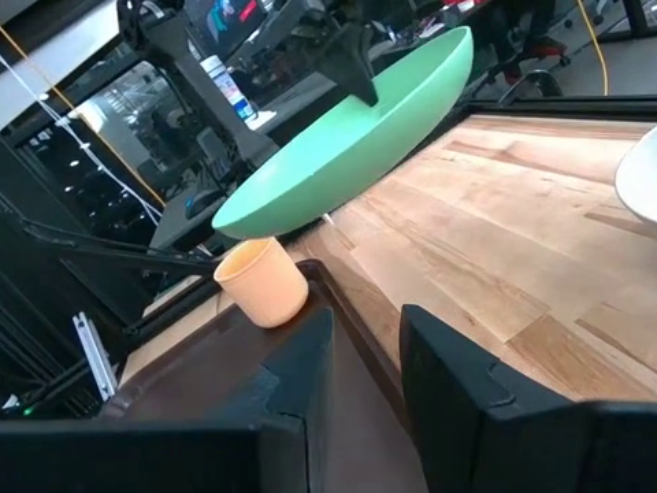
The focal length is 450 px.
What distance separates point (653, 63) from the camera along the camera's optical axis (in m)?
2.496

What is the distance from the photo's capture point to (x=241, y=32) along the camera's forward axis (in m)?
1.164

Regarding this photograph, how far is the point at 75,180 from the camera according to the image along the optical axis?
3.257 metres

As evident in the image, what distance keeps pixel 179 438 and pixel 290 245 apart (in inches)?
28.27

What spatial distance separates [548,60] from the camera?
3280 mm

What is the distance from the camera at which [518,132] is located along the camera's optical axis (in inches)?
24.14

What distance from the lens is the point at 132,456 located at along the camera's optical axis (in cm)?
3.4

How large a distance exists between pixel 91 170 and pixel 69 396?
2.958 meters

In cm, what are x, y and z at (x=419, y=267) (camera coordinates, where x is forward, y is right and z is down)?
(47.8, 9.7, 2.3)

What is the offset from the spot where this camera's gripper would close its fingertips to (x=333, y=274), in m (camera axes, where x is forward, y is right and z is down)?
(0.471, -0.003, 0.018)

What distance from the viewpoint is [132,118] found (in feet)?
10.896

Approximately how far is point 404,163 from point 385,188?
74 millimetres

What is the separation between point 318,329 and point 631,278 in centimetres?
31.0

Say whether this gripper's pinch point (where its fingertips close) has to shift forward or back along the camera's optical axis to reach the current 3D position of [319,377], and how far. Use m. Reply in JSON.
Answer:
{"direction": "back", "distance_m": 0.039}

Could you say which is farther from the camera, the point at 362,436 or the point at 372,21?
the point at 372,21

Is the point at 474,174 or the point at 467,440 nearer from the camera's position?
the point at 467,440

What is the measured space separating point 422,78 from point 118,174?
342.9 centimetres

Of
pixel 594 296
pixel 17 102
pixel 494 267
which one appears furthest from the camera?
pixel 17 102

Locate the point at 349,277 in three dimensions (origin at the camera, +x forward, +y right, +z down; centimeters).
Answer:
(54.7, 2.6, 3.8)

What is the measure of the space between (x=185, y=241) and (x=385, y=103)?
0.745 meters

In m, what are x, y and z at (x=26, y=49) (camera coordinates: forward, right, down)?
(2.907, -2.031, -1.321)

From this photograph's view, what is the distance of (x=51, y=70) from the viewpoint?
9.836 ft

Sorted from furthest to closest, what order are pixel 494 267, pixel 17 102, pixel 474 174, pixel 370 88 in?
pixel 17 102, pixel 474 174, pixel 370 88, pixel 494 267

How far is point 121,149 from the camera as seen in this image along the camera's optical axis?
3.336m

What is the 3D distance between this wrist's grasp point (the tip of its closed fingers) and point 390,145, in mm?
185

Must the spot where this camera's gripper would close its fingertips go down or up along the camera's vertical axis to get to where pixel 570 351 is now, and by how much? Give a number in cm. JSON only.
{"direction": "down", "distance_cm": 5.1}

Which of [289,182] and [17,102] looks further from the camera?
[17,102]
